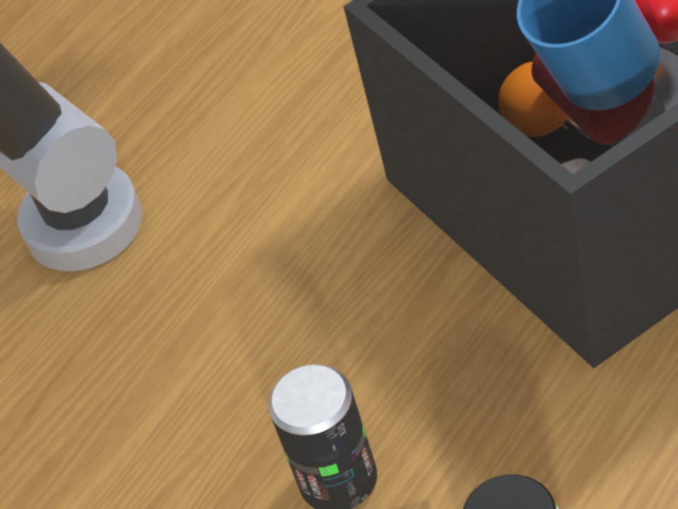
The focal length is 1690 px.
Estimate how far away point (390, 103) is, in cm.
147.2
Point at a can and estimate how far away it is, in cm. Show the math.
Position in the image: (323, 437)
Edge pixels: (285, 453), (362, 423)
Apparent size = sqrt((362 - 285)^2 + (453 - 423)^2) = 83 px
True size ≈ 6.4 cm
Distance = focal length * true size / apparent size = 1690 * 6.4 / 83 = 130.3 cm
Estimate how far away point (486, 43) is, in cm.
154.8
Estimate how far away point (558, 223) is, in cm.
130.1
